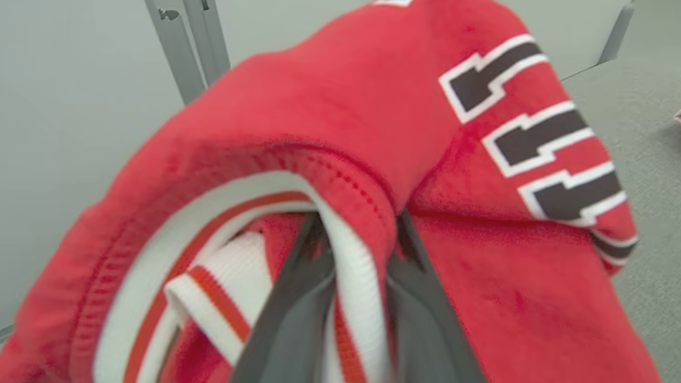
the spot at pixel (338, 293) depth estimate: 7.9cm
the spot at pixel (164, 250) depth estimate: 9.5cm
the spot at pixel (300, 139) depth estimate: 8.1cm
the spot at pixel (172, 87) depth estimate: 57.5cm
